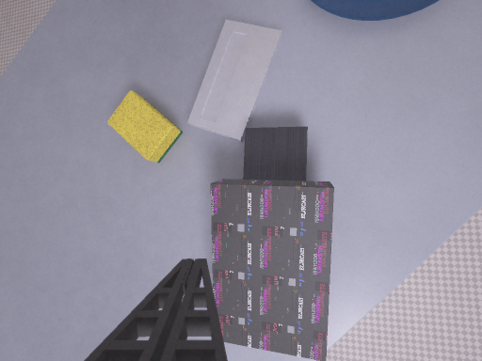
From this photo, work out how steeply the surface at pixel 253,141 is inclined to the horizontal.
Roughly 0°

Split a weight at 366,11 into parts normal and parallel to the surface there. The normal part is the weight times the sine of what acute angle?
Roughly 69°

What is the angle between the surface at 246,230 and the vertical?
Roughly 78°

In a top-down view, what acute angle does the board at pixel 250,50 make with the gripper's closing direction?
Roughly 68°

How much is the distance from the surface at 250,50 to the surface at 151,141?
Roughly 19 cm

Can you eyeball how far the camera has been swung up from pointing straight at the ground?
Roughly 15°

